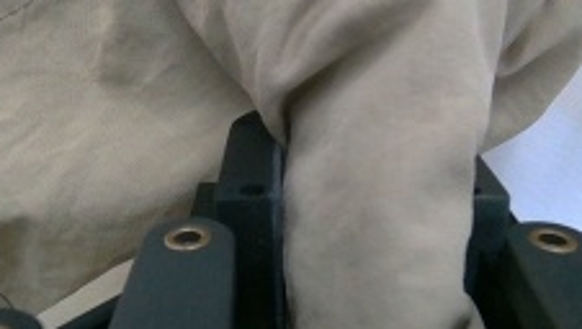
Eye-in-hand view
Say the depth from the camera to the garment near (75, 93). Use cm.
12.4 cm
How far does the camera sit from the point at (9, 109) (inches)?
4.8 in
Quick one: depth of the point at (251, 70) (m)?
0.097 m
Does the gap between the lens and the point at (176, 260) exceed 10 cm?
no
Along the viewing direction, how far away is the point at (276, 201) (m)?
0.080 m
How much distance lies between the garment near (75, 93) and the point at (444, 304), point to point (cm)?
9.3 cm
